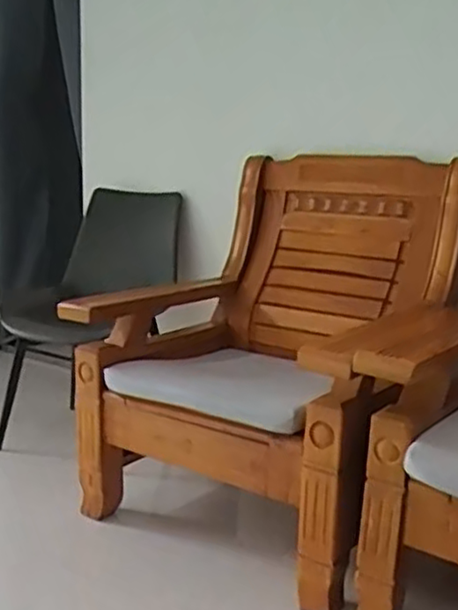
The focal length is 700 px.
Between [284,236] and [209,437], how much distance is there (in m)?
0.686

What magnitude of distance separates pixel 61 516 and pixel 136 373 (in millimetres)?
416

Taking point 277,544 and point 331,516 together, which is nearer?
point 331,516

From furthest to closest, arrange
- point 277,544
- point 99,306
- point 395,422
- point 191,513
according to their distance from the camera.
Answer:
point 277,544 > point 191,513 > point 99,306 > point 395,422

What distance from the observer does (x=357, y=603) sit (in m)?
1.384

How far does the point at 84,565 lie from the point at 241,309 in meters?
0.821

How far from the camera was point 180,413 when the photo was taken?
1.499 meters

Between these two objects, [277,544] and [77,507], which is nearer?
[77,507]

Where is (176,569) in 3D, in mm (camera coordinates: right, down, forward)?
(-119, 599, 1557)

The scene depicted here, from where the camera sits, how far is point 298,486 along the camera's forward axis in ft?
4.510

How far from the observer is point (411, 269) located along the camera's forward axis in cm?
172.3

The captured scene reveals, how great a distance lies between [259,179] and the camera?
78.14 inches

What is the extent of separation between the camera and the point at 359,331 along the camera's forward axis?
1490mm

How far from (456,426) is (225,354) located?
30.61 inches

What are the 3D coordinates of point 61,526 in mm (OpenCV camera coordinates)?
(-423, 559, 1738)

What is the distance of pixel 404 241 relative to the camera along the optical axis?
1.761 meters

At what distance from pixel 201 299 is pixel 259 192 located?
1.129 ft

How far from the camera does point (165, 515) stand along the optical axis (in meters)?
1.938

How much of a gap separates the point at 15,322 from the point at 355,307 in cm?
108.4

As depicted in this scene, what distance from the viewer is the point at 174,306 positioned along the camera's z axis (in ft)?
6.578

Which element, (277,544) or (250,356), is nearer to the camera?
(250,356)

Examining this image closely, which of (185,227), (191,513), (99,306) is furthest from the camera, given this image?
(185,227)

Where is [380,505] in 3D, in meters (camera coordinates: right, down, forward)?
(0.287, 0.381, 1.307)
